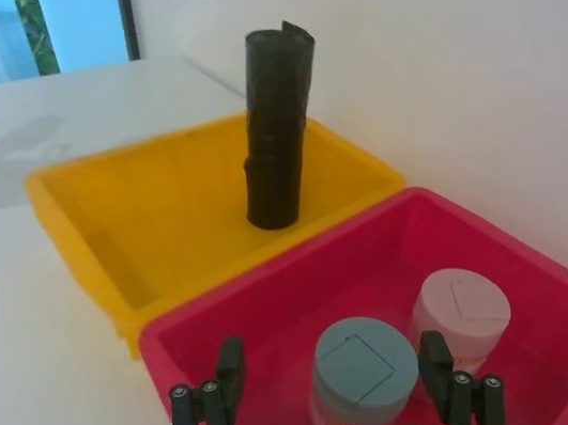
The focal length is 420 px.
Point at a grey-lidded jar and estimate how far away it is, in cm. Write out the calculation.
Position in the image: (365, 372)
Edges: (346, 423), (381, 321)
Size in the image = sqrt((381 - 346)^2 + (423 - 321)^2) = 108 px
Physical size: about 5.2 cm
Distance from the camera = focal length * physical size / size in the image = 420 * 5.2 / 108 = 20.2 cm
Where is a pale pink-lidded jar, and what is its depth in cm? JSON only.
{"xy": [461, 312], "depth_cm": 22.8}
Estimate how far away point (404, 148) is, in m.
0.414
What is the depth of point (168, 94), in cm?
58.4
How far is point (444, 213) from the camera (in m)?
0.321
